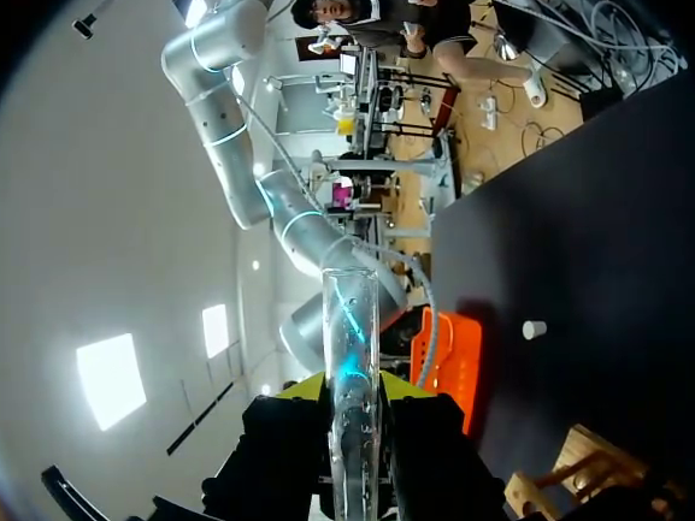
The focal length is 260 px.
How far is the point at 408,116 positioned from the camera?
10.598 ft

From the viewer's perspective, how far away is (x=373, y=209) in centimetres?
496.3

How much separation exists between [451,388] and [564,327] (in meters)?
0.23

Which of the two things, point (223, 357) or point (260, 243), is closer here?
point (223, 357)

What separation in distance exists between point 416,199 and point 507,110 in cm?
214.4

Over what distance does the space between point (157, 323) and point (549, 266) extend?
255.1cm

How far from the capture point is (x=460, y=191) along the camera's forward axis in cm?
192.6

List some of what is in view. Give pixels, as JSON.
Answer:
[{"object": "tube", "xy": [349, 373]}]

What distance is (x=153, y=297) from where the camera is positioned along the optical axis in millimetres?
1781

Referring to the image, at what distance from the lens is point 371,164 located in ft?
7.48

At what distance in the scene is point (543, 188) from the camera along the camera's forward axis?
23.2 cm

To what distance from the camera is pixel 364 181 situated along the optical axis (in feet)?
13.54

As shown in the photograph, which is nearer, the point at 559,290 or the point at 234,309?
the point at 559,290

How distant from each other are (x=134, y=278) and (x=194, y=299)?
3.282ft

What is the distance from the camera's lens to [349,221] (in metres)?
5.03

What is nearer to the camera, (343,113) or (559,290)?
(559,290)

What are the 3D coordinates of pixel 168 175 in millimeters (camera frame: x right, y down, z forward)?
(-1762, -878, 1969)

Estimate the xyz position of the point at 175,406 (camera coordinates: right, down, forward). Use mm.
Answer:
(-1674, 1360, 1744)
